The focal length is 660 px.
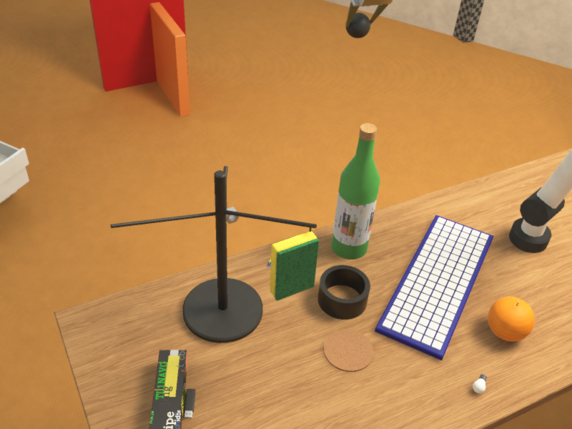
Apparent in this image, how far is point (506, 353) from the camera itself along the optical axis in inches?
47.01

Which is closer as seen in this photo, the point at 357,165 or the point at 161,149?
the point at 357,165

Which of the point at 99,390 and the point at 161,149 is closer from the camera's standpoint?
the point at 99,390

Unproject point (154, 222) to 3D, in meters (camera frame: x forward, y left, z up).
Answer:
(1.001, 0.200, -0.011)

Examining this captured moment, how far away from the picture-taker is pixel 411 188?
2771 millimetres

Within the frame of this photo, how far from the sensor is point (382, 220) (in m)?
1.441

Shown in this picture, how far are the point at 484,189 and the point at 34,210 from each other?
1.767 m

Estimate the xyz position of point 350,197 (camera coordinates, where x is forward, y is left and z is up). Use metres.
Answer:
(1.241, -0.122, 0.032)

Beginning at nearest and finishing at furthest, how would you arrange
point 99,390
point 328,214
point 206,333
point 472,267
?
1. point 99,390
2. point 206,333
3. point 472,267
4. point 328,214

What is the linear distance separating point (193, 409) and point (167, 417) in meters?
0.057

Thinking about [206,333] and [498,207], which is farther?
[498,207]

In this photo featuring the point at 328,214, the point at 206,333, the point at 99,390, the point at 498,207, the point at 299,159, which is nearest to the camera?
the point at 99,390

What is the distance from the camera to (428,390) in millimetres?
1128

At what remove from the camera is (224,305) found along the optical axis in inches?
47.57

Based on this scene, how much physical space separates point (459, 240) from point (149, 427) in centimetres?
73.6

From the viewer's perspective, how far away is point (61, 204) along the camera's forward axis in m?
2.588

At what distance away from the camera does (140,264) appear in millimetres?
2374

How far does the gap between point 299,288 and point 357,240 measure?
1.074 ft

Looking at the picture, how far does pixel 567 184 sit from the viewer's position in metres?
1.260

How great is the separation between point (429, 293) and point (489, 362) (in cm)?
17.0

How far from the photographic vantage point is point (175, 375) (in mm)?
1082

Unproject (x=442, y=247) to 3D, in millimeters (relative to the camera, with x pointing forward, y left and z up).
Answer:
(1370, -327, -68)

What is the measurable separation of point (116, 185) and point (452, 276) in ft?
5.706
